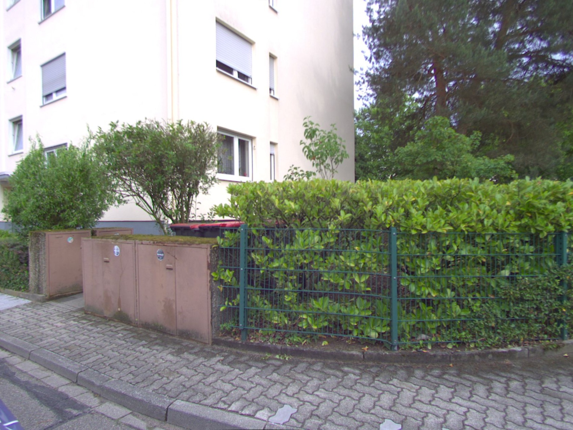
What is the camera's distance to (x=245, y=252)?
13.5 ft

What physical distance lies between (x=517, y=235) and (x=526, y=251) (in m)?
0.17

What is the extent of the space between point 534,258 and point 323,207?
214 centimetres

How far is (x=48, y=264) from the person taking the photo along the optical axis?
5691 mm

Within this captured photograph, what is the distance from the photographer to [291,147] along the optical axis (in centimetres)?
1241

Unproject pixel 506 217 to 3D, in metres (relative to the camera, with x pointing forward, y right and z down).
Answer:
(3.53, 2.09, 0.02)

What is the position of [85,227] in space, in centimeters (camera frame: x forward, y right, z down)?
(681, -396, 24)

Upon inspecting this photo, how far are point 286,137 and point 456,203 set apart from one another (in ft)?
28.8

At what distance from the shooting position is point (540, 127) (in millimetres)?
12419

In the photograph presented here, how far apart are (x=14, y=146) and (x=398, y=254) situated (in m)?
15.7

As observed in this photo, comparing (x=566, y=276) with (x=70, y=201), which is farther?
(x=70, y=201)

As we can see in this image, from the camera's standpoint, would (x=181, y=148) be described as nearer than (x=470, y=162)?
Yes

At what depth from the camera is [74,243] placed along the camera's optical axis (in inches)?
238

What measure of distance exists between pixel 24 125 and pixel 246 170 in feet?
28.2

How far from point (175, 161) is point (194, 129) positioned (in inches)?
18.6

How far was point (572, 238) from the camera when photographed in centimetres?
360

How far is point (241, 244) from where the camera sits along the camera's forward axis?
3987 mm

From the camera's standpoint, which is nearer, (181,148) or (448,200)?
(448,200)

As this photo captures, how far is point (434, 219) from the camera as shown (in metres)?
3.40

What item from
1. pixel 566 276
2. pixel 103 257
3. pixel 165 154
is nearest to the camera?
pixel 566 276

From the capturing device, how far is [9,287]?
6.33 metres

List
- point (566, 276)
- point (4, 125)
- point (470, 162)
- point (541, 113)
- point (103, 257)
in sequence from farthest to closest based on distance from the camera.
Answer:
point (4, 125), point (541, 113), point (470, 162), point (103, 257), point (566, 276)

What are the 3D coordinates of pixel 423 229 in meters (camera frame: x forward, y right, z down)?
(3.35, 1.25, 0.13)
